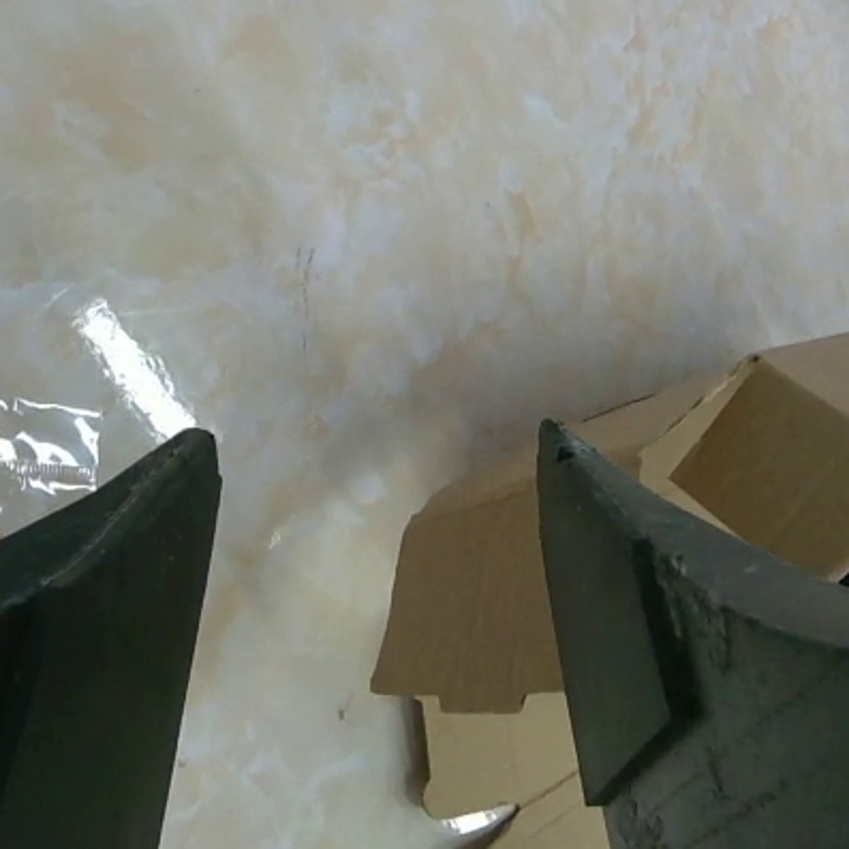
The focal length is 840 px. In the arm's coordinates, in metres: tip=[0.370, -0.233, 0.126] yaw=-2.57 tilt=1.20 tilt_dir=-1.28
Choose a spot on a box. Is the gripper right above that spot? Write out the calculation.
Box: pixel (817, 448)
Going straight down, the gripper lands at: (151, 484)
Error right in the picture ≈ 0.113 m
Error up in the picture ≈ 0.006 m
Picture right, in the arm's axes = (cos(yaw), sin(yaw)) = (cos(-2.57), sin(-2.57)) = (-0.841, -0.541)
Picture up, in the arm's axes = (-sin(yaw), cos(yaw)) = (0.541, -0.841)
Move = error right * picture right + error up * picture up = 0.113 * (-0.841, -0.541) + 0.006 * (0.541, -0.841) = (-0.092, -0.066) m
Goal = tip + move = (0.370, -0.233) + (-0.092, -0.066) = (0.278, -0.299) m
Distance to move = sqrt((-0.092)^2 + (-0.066)^2) = 0.113 m
Lined up (within 0.02 m)? 0.113 >= 0.02, so no
